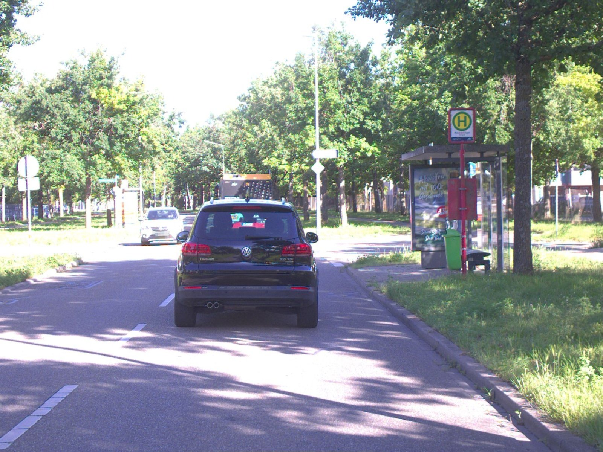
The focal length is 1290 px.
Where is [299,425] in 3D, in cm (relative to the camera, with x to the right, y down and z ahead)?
(-2, 139, 911)

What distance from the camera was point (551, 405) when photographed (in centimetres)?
898

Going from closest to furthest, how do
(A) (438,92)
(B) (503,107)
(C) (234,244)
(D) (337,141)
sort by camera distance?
1. (C) (234,244)
2. (B) (503,107)
3. (D) (337,141)
4. (A) (438,92)

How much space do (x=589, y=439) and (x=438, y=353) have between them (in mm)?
5962

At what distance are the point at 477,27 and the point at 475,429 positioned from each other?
17.2 metres

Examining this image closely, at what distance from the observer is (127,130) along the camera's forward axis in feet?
219

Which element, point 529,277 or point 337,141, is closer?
point 529,277

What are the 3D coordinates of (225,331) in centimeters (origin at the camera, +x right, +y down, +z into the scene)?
(-94, 131, 1609)

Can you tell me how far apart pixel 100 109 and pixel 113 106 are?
9.39 feet

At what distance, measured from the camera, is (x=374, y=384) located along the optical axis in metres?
11.3

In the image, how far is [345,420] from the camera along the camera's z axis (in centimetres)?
937

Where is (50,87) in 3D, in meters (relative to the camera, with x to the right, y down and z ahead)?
(-12.84, -7.02, 65.85)

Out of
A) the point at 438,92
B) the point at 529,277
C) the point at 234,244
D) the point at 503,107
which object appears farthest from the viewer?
the point at 438,92

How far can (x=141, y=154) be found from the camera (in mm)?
67622

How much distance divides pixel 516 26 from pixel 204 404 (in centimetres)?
1645

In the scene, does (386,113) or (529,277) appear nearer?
(529,277)

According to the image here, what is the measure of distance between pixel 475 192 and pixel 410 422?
46.4ft

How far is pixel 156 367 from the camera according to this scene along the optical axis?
40.7 ft

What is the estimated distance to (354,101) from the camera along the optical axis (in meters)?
59.0

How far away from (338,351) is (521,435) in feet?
16.7

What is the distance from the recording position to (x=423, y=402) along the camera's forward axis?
10.2 metres

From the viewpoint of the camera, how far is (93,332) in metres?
16.1

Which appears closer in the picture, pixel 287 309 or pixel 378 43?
pixel 287 309
